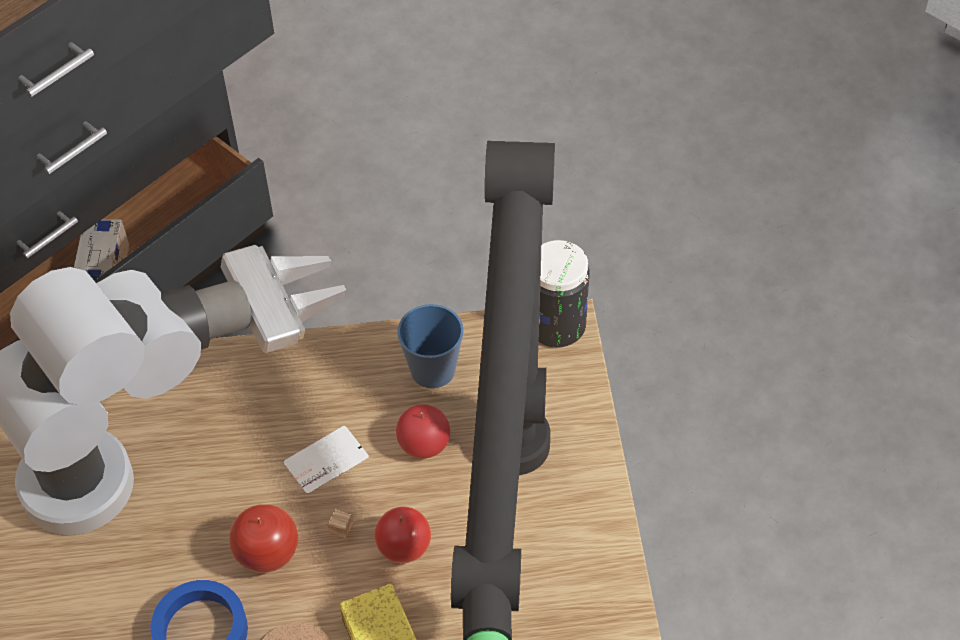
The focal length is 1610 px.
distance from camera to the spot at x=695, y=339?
The spot at x=695, y=339 sits about 2.73 metres away.

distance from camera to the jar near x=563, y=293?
The jar near x=563, y=293 sits about 1.88 metres away.

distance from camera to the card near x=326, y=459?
The card near x=326, y=459 sits about 1.88 metres away.

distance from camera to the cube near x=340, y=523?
The cube near x=340, y=523 sits about 1.81 metres away.

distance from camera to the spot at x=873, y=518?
The spot at x=873, y=518 sits about 2.52 metres away.

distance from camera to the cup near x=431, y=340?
The cup near x=431, y=340 sits about 1.95 metres away.

